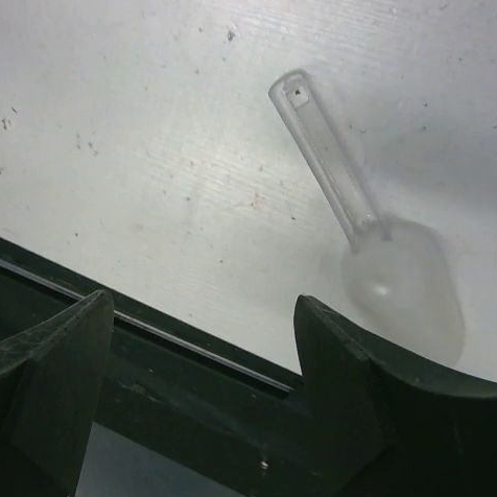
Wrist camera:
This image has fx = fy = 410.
gap fingertips the scoop seen at column 370, row 233:
172 mm.
